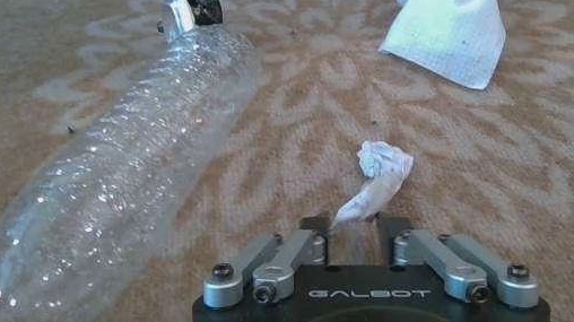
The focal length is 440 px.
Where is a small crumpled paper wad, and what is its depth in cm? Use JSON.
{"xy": [379, 173], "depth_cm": 25.8}
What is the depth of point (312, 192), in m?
0.26
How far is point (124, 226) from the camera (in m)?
0.21
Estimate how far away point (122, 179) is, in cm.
21.2
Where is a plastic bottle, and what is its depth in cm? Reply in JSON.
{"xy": [113, 168], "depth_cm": 21.0}
